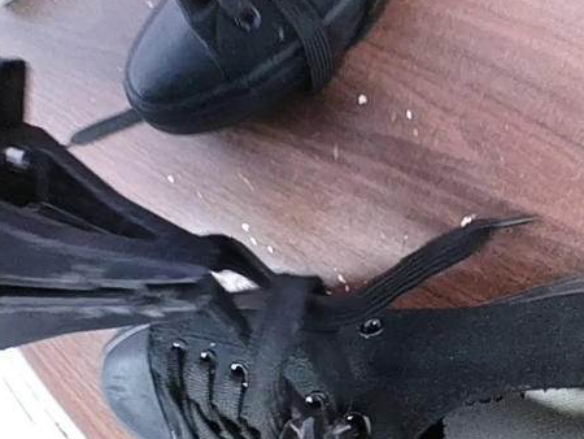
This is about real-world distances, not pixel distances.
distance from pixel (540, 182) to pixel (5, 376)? 42.1 cm
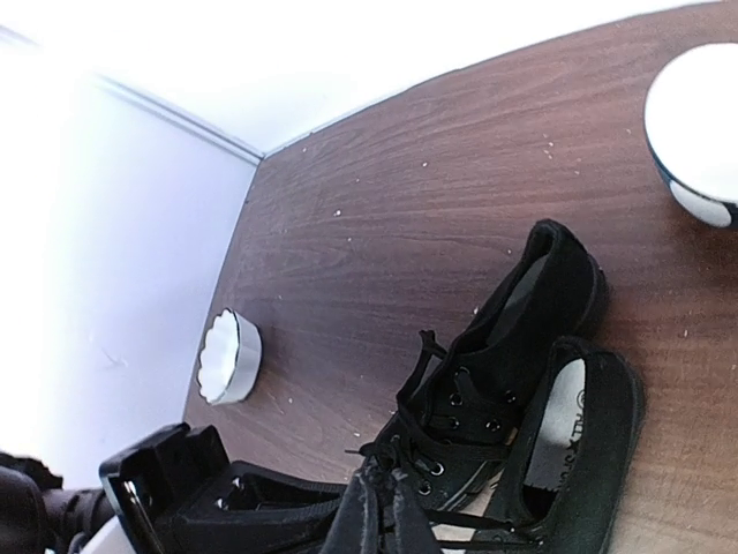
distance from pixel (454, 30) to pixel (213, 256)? 63.9 cm
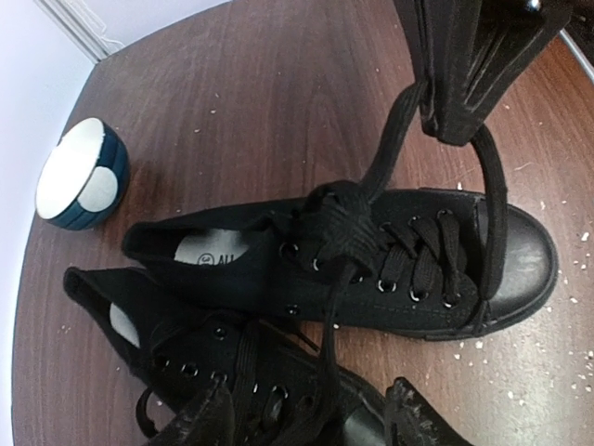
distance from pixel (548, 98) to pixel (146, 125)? 41.2 cm
